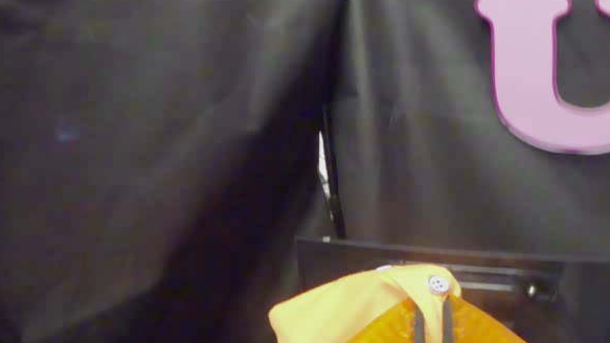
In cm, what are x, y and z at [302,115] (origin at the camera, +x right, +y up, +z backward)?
(-0.5, 9.0, -48.9)

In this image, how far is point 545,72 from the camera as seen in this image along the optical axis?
0.39 meters

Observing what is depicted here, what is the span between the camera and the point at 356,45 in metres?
0.50

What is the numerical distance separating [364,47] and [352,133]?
0.16 m

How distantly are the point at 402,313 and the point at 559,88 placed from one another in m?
0.47

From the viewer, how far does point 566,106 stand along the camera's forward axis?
38.3 centimetres

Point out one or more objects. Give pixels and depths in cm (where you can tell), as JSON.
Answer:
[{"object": "yellow garment", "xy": [332, 322]}, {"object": "dark flat panel", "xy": [571, 286], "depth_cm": 22.6}, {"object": "black cloth wall", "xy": [179, 111], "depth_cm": 33.7}]

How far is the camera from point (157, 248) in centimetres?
33.8

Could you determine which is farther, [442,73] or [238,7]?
[442,73]

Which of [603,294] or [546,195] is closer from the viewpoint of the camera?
[603,294]

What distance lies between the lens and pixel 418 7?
1.612 ft

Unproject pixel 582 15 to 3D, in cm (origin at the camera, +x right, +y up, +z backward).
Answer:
(37.8, 27.3, -32.8)

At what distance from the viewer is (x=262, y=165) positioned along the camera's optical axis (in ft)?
1.46

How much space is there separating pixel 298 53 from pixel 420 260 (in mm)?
332

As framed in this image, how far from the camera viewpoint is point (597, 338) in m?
0.21

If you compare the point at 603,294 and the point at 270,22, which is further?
the point at 270,22

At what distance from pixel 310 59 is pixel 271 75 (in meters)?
0.08

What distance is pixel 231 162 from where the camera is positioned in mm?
399
